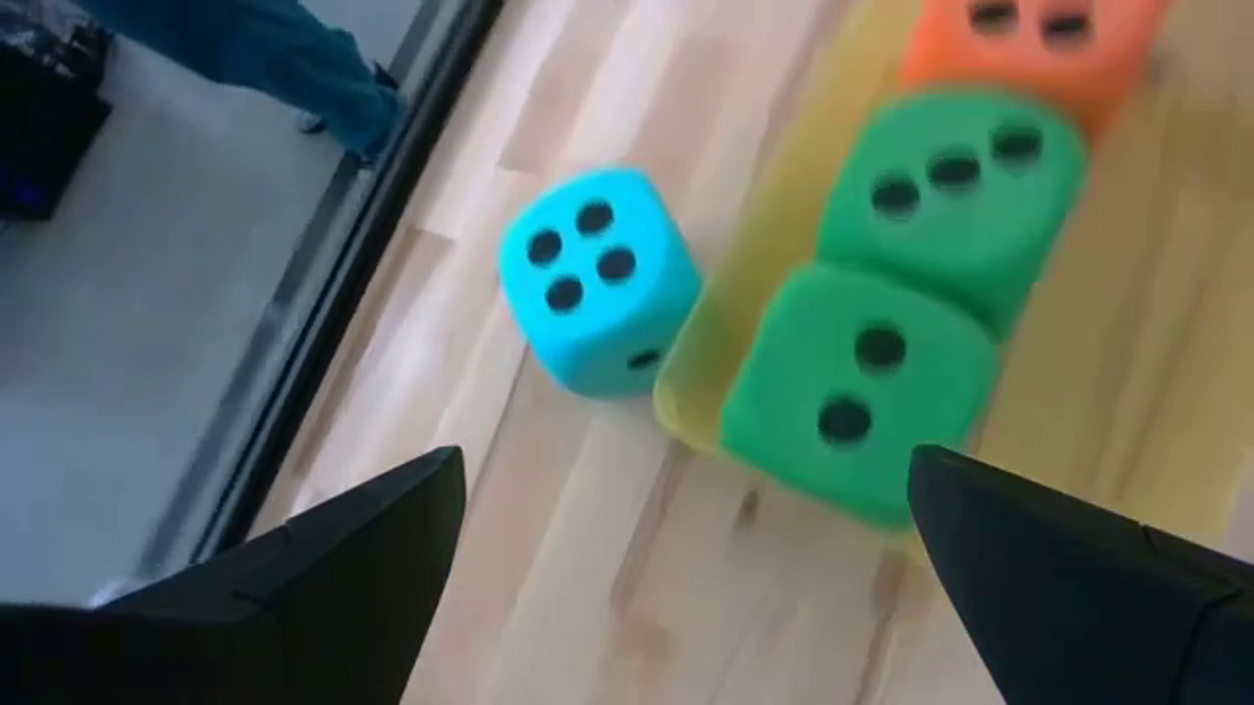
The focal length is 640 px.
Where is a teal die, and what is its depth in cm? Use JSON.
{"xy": [598, 271], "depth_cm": 26.5}
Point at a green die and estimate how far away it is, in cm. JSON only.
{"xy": [868, 371], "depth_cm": 21.0}
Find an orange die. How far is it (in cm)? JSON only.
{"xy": [1061, 49], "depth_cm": 22.4}
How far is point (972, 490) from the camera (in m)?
0.090
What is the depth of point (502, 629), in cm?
32.0
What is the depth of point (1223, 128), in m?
0.275
